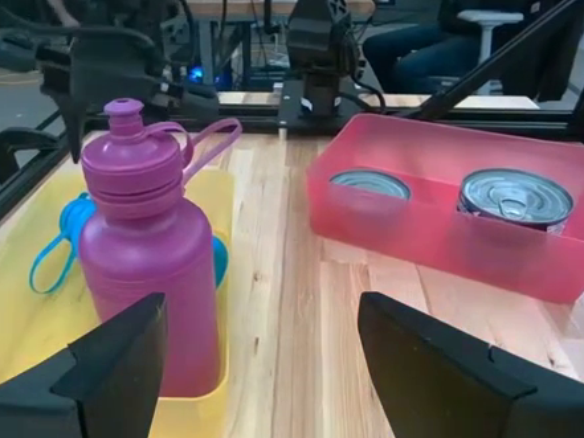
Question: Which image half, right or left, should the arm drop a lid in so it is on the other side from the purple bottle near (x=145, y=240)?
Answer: right

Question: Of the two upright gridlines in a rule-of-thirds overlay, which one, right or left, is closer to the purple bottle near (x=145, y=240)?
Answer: left

